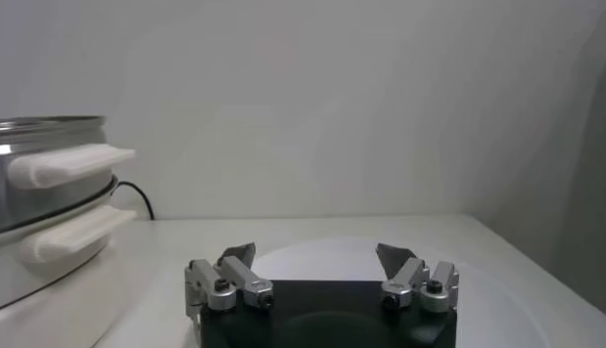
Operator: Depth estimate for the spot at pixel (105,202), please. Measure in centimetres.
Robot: 32.1 centimetres
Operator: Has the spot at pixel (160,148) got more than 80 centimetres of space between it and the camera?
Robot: No
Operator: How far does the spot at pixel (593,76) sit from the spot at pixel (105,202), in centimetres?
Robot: 77.8 centimetres
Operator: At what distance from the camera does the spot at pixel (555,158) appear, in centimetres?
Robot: 60.1 centimetres
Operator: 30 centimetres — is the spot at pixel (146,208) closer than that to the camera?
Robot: No
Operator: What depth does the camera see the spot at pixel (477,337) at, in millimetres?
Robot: 308 millimetres
